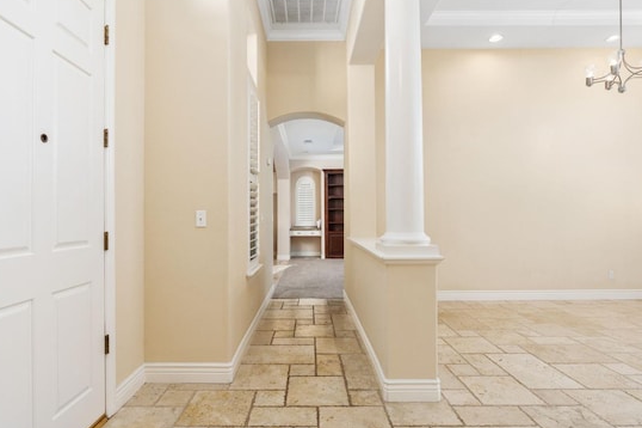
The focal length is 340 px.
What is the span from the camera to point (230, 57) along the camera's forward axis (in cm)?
245

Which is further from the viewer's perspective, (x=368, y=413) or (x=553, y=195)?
(x=553, y=195)

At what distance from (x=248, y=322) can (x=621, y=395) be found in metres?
2.73

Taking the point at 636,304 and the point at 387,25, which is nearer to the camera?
the point at 387,25

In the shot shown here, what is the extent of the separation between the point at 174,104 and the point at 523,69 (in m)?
4.65

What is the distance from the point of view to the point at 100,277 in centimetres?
190

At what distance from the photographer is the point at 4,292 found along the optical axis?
4.30ft

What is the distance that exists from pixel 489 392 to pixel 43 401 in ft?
8.18

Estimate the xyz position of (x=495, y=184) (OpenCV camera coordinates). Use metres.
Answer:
(2.38, -0.40, 4.81)

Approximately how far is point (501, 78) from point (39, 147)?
17.1 feet

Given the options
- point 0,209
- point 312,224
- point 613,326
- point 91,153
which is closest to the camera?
point 0,209

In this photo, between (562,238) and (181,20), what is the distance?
17.0 feet

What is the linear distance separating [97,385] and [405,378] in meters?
1.80

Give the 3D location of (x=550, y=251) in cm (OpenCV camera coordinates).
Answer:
(312, 51, 482)

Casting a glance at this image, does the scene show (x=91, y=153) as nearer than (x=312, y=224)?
Yes

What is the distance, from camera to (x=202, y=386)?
2.30 metres

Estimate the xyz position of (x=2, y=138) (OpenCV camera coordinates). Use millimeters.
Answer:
(-1249, -297, 1306)

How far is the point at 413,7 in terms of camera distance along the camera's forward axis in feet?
7.62

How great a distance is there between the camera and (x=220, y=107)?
2.38 metres

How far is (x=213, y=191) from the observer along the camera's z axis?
2.37 meters

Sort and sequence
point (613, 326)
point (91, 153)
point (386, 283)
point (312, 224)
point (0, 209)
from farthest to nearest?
point (312, 224) > point (613, 326) > point (386, 283) > point (91, 153) > point (0, 209)

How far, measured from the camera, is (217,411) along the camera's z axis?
2000 mm

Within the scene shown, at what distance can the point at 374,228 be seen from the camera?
427 centimetres
